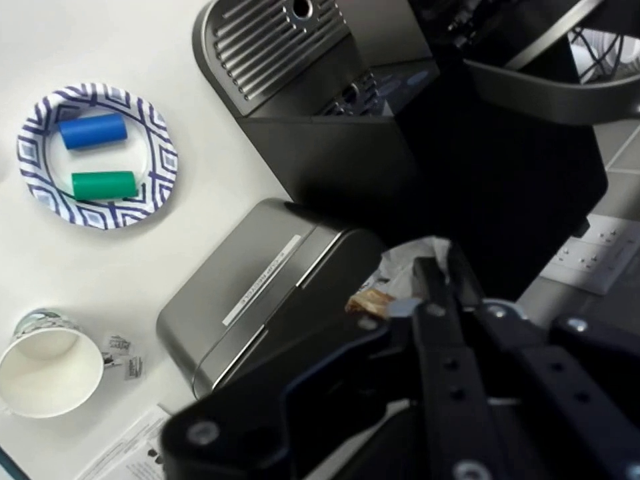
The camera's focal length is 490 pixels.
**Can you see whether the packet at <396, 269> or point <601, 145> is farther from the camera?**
Point <601, 145> is deeper.

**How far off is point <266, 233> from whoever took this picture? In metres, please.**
Its depth is about 0.584 metres.

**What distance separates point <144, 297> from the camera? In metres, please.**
It's roughly 0.613 metres from the lens.

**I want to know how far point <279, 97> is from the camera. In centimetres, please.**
It's about 60.3 centimetres away.

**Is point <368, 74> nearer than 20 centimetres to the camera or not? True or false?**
False.

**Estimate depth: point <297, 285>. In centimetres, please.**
It's about 47.4 centimetres away.

